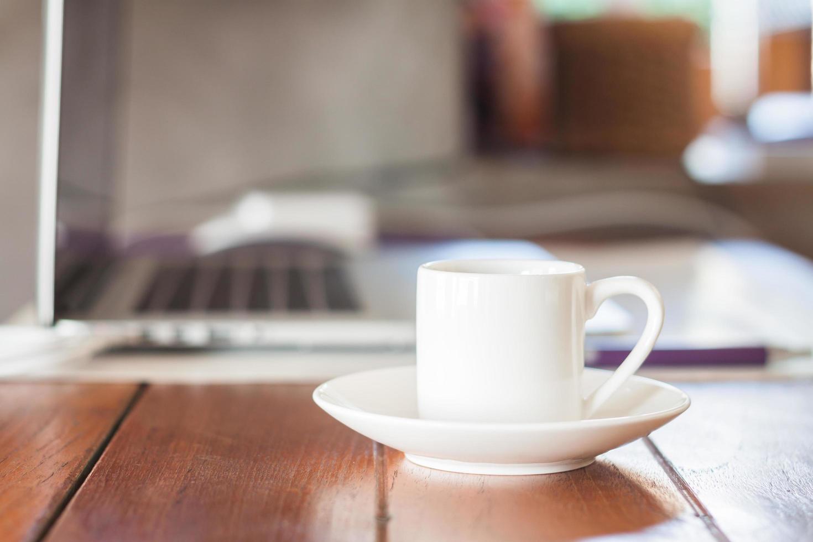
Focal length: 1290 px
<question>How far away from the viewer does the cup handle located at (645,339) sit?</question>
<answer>around 42.9 cm</answer>
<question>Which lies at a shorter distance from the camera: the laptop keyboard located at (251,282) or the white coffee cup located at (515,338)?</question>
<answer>the white coffee cup</answer>
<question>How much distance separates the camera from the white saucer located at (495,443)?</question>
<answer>around 39.3 cm</answer>
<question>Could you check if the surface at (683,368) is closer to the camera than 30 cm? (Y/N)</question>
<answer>N</answer>
